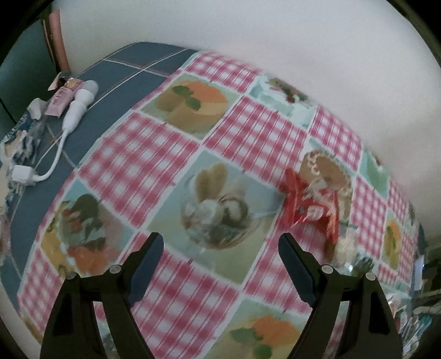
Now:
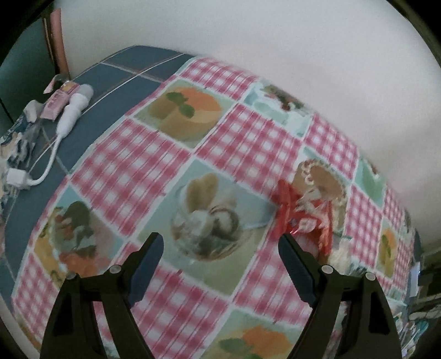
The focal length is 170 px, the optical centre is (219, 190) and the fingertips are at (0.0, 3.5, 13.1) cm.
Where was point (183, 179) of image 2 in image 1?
[192, 169]
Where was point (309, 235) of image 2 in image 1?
[317, 224]
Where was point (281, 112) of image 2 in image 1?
[286, 104]
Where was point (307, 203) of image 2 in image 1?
[314, 191]
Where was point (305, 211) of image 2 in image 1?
[313, 199]
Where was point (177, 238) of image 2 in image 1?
[188, 227]
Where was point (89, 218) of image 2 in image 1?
[98, 210]
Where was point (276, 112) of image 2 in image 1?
[281, 104]
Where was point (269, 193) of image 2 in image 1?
[277, 183]
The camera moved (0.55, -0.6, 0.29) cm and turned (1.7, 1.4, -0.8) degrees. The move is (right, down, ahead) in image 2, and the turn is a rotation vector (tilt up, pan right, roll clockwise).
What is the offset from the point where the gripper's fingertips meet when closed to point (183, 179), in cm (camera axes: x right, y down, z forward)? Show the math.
In image 1: (192, 169)
Lens distortion: small
Corrected for the turn = (192, 169) rotated by (-1.7, -1.4, 0.8) degrees = (188, 174)
Shift in x = 188 − 183 = 5 px, too small to triangulate
Depth ≈ 18.6 cm
Right of the camera ≈ -4.1 cm
Down from the camera ≈ -1.2 cm
Offset = (right, down, depth) − fingertips = (-4.1, -1.2, 18.6) − (0.0, 3.5, 13.1) = (-4.1, -4.7, 5.5) cm
Between the fingers? no
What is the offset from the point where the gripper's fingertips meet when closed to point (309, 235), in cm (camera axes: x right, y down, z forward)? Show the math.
In image 1: (317, 224)
Lens distortion: too large to triangulate
Depth ≈ 16.9 cm
Right of the camera ≈ 10.2 cm
Down from the camera ≈ 5.2 cm
Offset = (right, down, depth) − fingertips = (10.2, 5.2, 16.9) − (0.0, 3.5, 13.1) = (10.2, 1.7, 3.8) cm
Between the fingers? no
